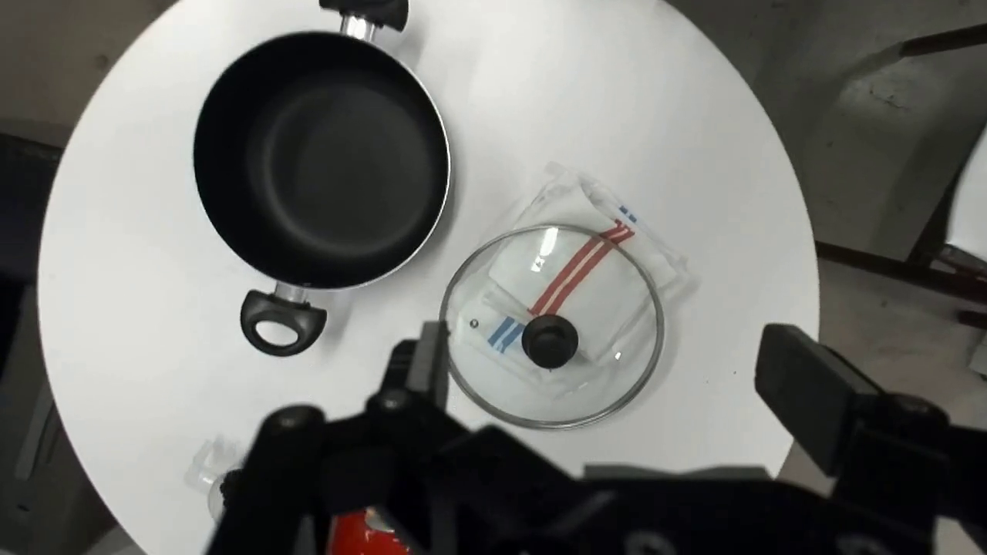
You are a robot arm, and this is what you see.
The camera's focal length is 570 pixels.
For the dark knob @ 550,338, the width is 5.6 centimeters.
